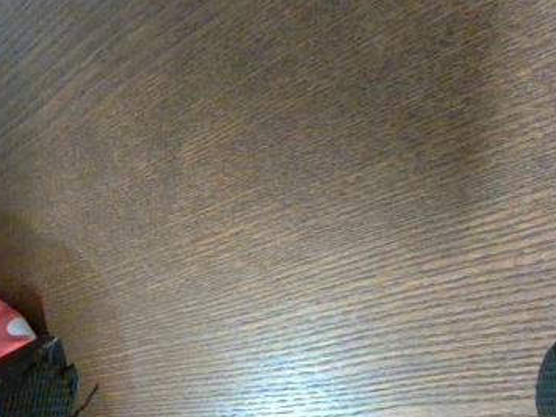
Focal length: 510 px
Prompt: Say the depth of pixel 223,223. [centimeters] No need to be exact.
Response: 19 cm.

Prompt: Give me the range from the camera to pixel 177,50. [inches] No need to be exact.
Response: 7 in.

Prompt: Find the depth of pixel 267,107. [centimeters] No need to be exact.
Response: 16 cm.

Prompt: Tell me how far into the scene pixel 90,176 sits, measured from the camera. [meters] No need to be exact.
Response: 0.21 m.

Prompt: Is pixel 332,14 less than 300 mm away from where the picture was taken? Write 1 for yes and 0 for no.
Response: 1

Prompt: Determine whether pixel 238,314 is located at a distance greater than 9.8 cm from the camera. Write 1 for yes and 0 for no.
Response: 1

